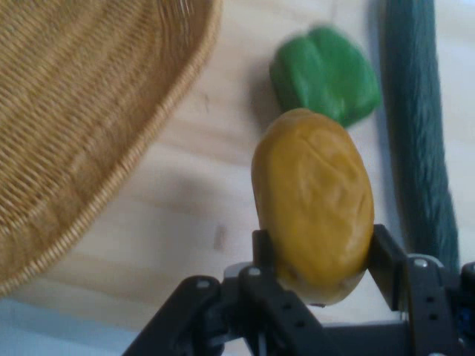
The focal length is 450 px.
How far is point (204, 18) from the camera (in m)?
0.307
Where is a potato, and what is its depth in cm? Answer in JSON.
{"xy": [315, 204], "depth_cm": 16.6}
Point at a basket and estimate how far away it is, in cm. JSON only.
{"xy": [82, 119], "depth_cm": 34.0}
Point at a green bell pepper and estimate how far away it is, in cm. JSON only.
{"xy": [326, 74], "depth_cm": 32.5}
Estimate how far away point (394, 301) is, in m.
0.150
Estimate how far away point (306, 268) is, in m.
0.161
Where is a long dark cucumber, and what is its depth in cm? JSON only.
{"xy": [419, 126], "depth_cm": 34.7}
